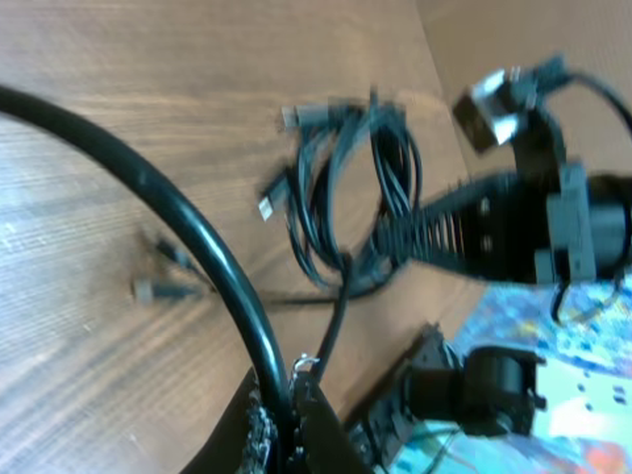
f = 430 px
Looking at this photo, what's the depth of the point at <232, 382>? 363 mm
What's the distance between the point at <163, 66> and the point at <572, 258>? 342 mm
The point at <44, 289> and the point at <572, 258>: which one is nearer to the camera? the point at <572, 258>
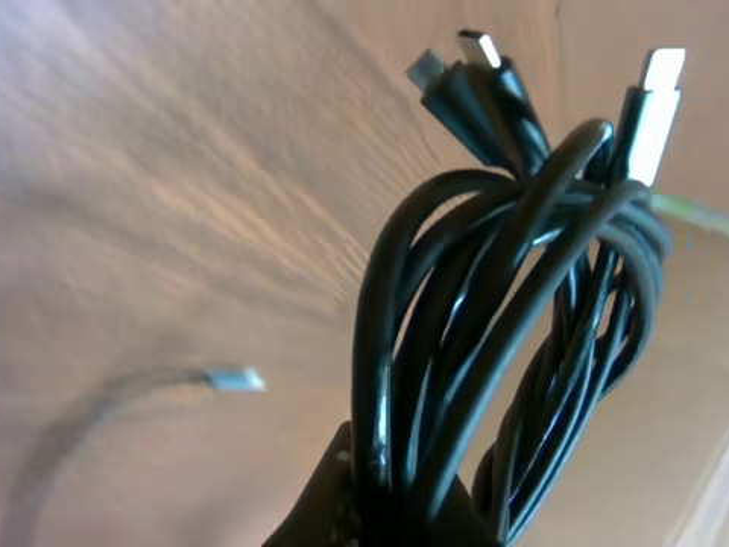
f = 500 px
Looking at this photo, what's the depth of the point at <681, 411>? 766 mm
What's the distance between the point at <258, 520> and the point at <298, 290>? 268 mm
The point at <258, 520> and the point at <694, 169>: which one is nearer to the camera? the point at <258, 520>
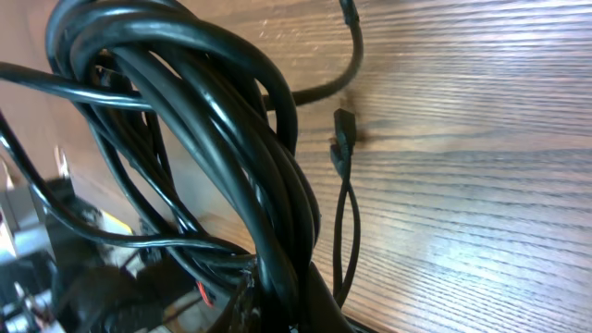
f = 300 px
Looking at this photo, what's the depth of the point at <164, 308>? 372 mm
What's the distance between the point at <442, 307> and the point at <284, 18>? 274 mm
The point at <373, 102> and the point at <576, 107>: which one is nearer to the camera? the point at <576, 107>
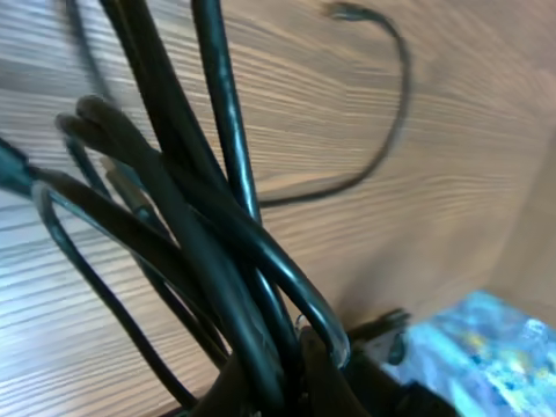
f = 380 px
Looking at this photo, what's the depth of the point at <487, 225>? 648 mm
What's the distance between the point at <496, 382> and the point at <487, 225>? 411 mm
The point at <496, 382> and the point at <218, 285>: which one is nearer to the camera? the point at <218, 285>
